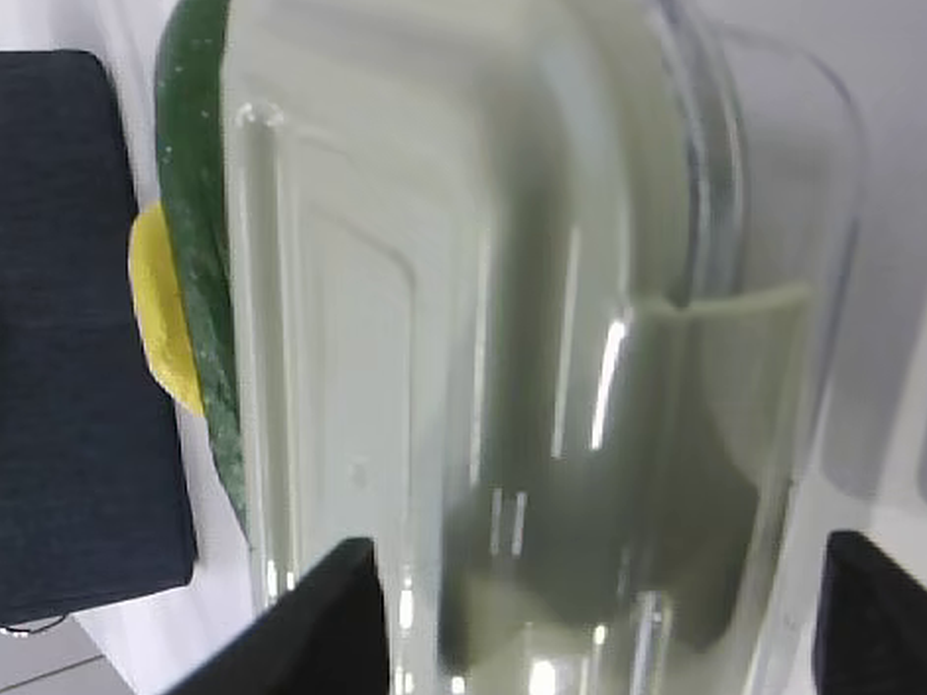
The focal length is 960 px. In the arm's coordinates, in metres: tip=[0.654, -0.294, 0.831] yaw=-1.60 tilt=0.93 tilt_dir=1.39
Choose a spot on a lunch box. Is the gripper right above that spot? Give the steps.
Lunch box: at (483, 355)
Spot straight below the gripper: (593, 600)
Error right in the picture ≈ 0.001 m
Error up in the picture ≈ 0.034 m
Picture right, in the arm's axes = (cos(yaw), sin(yaw)) = (cos(-1.60), sin(-1.60)) = (-0.029, -1.000)
Picture up, in the arm's axes = (-sin(yaw), cos(yaw)) = (1.000, -0.029)
Move = error right * picture right + error up * picture up = 0.001 * (-0.029, -1.000) + 0.034 * (1.000, -0.029) = (0.034, -0.002) m
Target = tip + move = (0.654, -0.294) + (0.034, -0.002) = (0.688, -0.296) m
Distance to move = sqrt(0.034^2 + (-0.002)^2) = 0.034 m
Lined up (within 0.02 m)? 0.034 >= 0.02, so no
